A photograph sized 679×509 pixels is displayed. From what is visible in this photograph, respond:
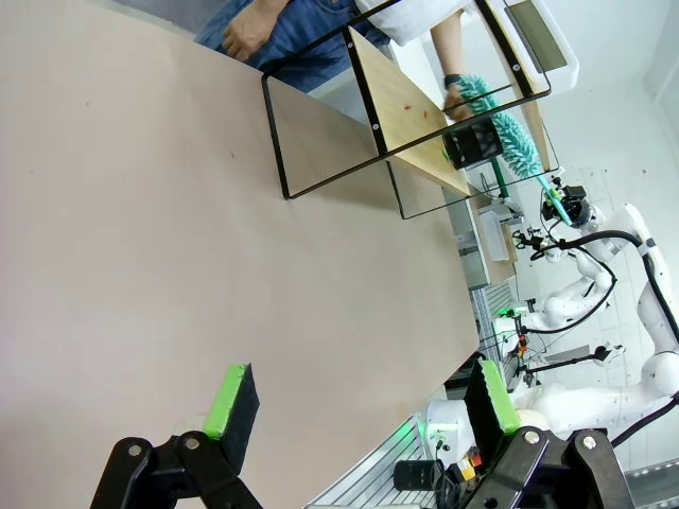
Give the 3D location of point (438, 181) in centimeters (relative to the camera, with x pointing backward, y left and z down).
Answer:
(-60.0, -16.0, -12.7)

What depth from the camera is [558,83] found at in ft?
1.321

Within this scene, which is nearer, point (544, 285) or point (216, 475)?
point (216, 475)

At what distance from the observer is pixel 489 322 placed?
6.438 ft

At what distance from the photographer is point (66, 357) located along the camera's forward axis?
233 millimetres

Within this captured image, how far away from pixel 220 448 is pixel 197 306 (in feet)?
0.917

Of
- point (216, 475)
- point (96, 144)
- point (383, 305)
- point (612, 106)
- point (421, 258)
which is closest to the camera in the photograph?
point (216, 475)

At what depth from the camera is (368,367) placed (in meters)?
0.577

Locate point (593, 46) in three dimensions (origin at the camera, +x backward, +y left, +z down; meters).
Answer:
(-2.260, -2.044, -1.723)

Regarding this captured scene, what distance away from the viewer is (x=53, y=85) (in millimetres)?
257

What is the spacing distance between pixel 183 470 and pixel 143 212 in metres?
0.299

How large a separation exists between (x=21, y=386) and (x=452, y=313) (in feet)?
3.070

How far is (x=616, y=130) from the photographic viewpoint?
266.1cm

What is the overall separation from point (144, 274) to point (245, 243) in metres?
0.139

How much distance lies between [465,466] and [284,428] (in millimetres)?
840

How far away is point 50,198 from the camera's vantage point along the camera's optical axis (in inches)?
9.75

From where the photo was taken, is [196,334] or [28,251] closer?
[28,251]

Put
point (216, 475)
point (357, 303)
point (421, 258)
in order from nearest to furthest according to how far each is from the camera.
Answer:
point (216, 475) → point (357, 303) → point (421, 258)

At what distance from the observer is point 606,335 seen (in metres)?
2.849

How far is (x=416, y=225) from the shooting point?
0.901 meters

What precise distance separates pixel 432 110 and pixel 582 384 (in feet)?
11.345

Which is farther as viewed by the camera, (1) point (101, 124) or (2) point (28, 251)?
(1) point (101, 124)

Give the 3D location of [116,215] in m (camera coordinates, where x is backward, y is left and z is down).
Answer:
(-0.301, 0.198, -0.039)
